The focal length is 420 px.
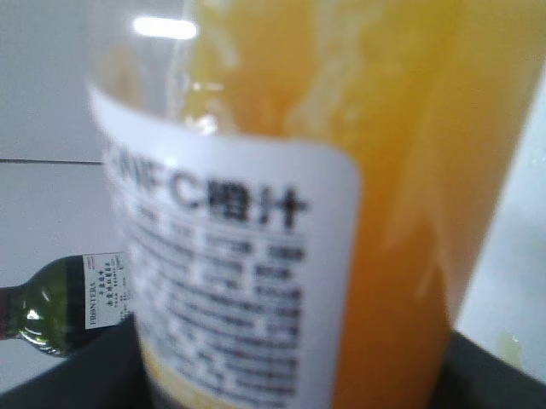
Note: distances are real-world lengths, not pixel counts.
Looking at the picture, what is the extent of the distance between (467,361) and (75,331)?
0.21 meters

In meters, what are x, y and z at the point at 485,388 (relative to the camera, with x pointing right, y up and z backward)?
(0.033, -0.031, -0.065)

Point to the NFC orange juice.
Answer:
(341, 214)

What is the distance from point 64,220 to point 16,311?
6.82 inches

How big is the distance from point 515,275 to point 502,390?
9.5 centimetres

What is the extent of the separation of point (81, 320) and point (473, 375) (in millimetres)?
214

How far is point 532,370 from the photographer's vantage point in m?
0.14

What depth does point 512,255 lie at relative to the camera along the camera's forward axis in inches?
5.81

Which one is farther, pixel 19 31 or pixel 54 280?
pixel 19 31

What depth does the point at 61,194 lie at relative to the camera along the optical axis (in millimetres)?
384

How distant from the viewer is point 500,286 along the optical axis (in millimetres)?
151

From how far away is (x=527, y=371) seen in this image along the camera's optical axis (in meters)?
0.14

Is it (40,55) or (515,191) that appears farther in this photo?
(40,55)

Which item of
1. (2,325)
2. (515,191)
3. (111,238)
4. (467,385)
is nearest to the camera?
(467,385)

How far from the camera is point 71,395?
64 mm

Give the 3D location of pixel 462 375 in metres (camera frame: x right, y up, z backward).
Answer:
(0.031, -0.030, -0.069)

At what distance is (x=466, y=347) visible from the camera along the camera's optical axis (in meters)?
0.08

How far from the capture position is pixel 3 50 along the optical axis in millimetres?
342
